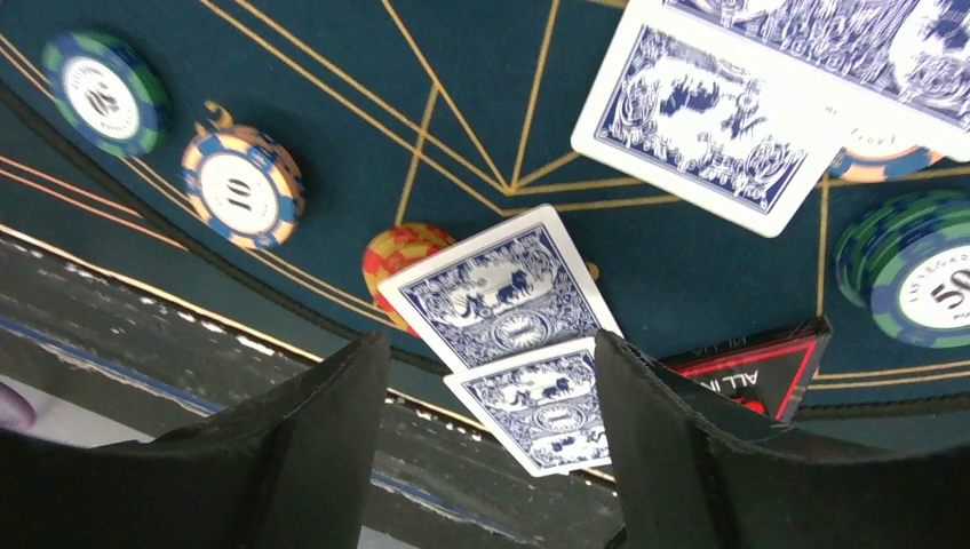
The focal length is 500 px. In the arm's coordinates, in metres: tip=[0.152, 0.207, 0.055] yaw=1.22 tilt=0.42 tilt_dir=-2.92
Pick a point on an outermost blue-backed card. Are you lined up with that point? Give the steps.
Outermost blue-backed card: pixel (685, 122)
Where the gripper would land: (508, 318)
Offset right in the image: about 0.047 m
Offset up in the image: about 0.068 m
Image right, in the arm's axes = (cos(yaw), sin(yaw)) = (cos(1.22), sin(1.22)) = (0.344, 0.939)
Image up, in the arm's axes = (-sin(yaw), cos(yaw)) = (-0.939, 0.344)
Move = offset right * image right + offset up * image up = 0.047 * (0.344, 0.939) + 0.068 * (-0.939, 0.344) = (-0.048, 0.068) m
Goal = tip + move = (0.152, 0.207) + (-0.048, 0.068) = (0.104, 0.275) m
Distance to move = sqrt((-0.048)^2 + 0.068^2) = 0.083 m
Lined up (within 0.02 m)? 0.083 >= 0.02, so no
